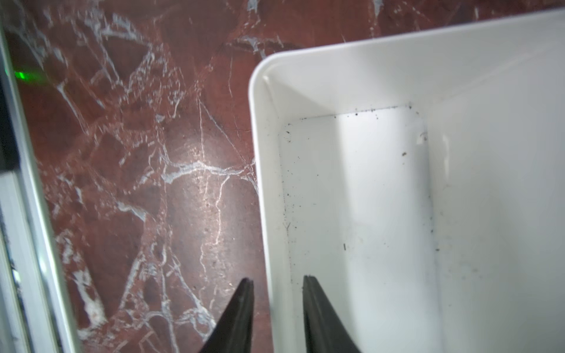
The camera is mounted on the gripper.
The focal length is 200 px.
To aim straight at the white box at pixel (409, 131), how far up or down in the gripper's frame should the gripper travel (cm)? Shift 4.4 cm up to line up.
To grab the white box at pixel (409, 131), do I steer left or right? Right, judging by the image.
Tell me the distance from the viewpoint to the white box at pixel (409, 131). Measure in cm. That's 16.1 cm.
